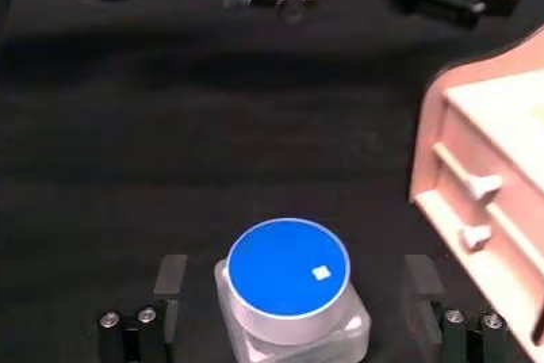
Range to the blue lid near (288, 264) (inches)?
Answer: 9.3
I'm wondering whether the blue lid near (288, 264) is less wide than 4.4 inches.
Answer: Yes.
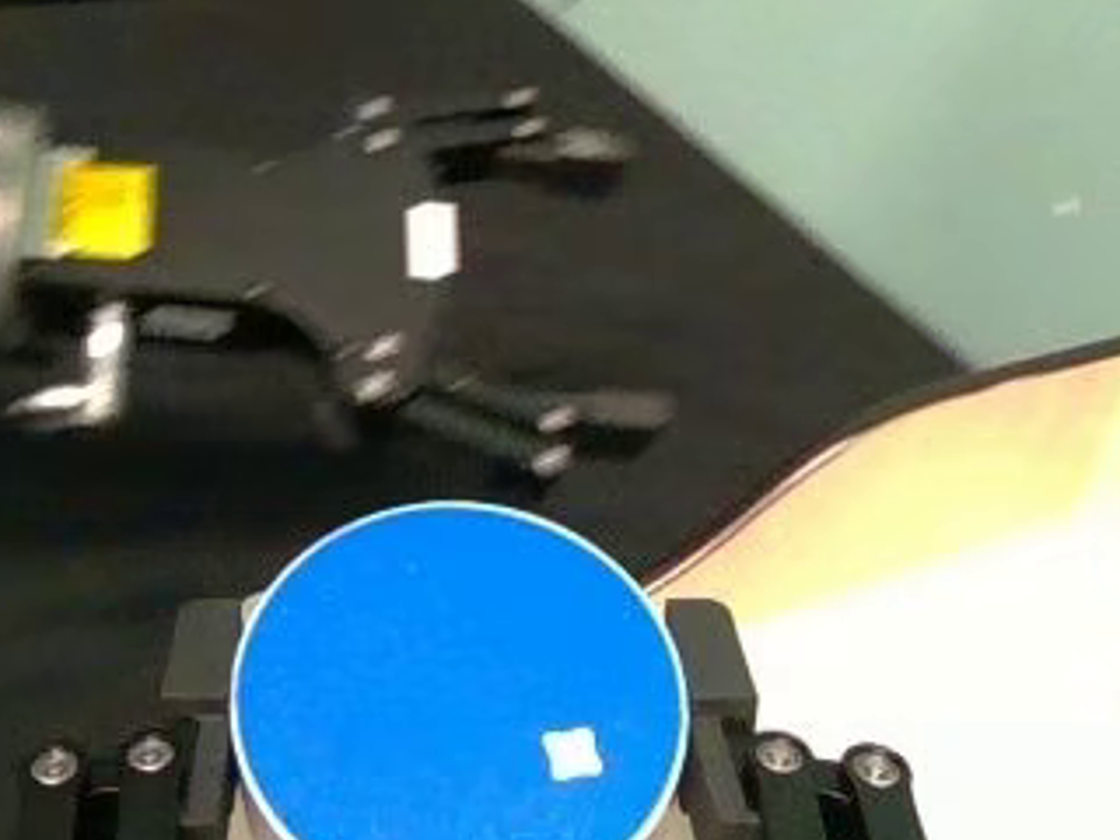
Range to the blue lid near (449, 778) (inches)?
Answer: 5.2
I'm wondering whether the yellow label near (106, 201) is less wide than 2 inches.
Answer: Yes.
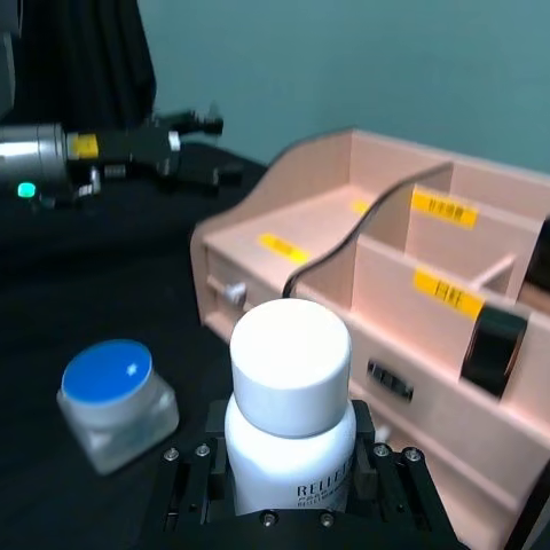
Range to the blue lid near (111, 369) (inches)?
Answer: 11.0
